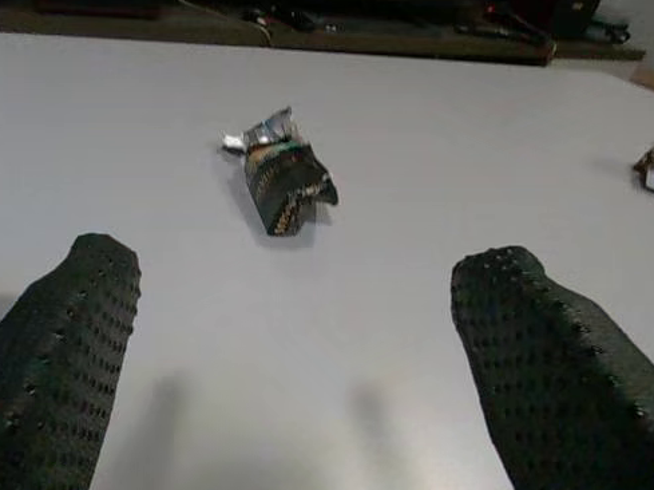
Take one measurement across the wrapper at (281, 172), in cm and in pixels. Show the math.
Physical span ≈ 4.5 cm
Opposite edges: (248, 190), (315, 155)
Apparent span = √((315 - 248)² + (190 - 155)²) = 76 px
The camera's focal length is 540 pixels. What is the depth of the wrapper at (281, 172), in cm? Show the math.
Distance from the camera = focal length · physical span / apparent span = 540 · 4.5 / 76 = 32.0 cm
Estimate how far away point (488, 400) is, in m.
0.088
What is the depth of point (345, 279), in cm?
26.8
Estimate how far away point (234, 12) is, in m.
1.160
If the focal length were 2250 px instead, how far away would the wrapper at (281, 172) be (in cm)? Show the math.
Distance from the camera = focal length · physical span / apparent span = 2250 · 4.5 / 76 = 133.2 cm
